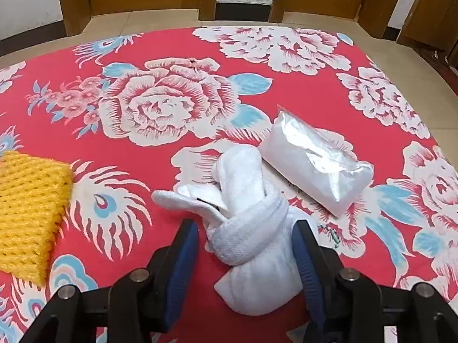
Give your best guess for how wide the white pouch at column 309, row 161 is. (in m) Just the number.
0.033
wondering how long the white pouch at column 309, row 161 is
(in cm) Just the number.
6.5
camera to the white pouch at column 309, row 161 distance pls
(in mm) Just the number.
147
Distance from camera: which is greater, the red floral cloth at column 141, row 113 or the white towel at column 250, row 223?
red floral cloth
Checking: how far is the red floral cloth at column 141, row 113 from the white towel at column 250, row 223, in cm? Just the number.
12.9
